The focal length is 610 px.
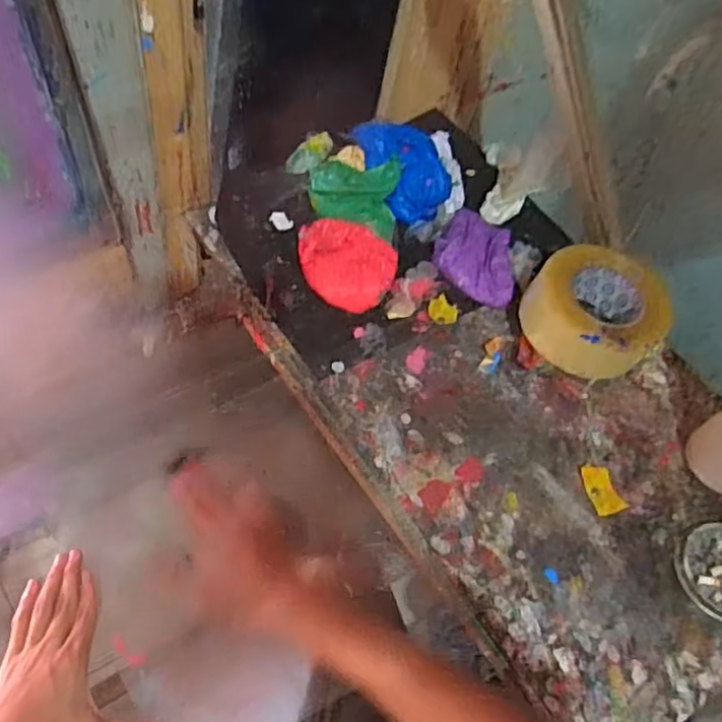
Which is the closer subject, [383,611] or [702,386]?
[383,611]

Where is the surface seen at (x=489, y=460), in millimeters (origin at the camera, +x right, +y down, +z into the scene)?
(131, 110, 657)

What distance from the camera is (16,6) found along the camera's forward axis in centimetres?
46.3

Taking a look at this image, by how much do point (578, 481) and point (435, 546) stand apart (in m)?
0.174

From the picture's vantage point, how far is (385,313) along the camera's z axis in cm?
74.4

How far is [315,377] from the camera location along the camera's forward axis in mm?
680

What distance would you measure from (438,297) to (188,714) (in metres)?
0.777

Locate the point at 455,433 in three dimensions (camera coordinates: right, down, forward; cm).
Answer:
(9.6, 8.3, 67.0)

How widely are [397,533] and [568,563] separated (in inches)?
6.53

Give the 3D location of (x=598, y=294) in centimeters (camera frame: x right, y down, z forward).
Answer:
(25.9, -6.2, 76.6)

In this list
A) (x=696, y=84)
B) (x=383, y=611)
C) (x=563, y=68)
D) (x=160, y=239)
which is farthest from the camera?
(x=696, y=84)

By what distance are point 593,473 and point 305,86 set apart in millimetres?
652

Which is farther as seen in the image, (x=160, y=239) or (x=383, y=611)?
(x=160, y=239)

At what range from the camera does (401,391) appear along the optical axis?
691 mm

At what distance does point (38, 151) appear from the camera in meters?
0.527

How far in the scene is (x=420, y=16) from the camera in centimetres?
93.8

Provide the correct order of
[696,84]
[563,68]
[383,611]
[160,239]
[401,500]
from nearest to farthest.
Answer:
1. [383,611]
2. [401,500]
3. [563,68]
4. [160,239]
5. [696,84]

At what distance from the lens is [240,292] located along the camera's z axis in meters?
0.732

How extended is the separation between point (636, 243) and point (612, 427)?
522 millimetres

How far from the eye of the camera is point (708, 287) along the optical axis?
108.5 centimetres

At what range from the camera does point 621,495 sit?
2.165 ft

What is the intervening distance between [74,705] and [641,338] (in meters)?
0.652

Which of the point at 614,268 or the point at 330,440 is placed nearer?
the point at 330,440
